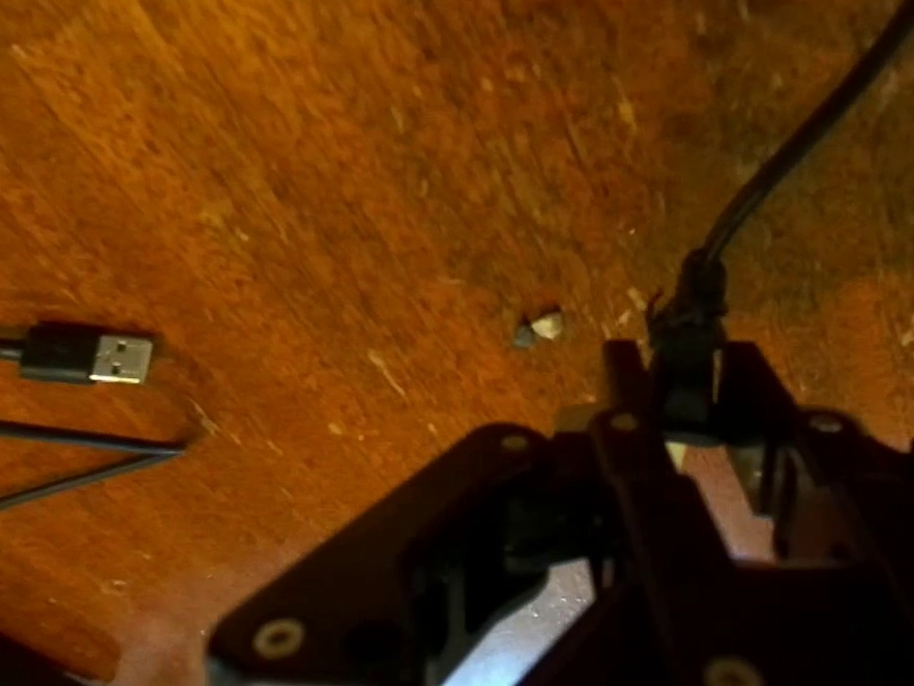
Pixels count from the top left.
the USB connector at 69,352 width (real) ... 0.6 inches
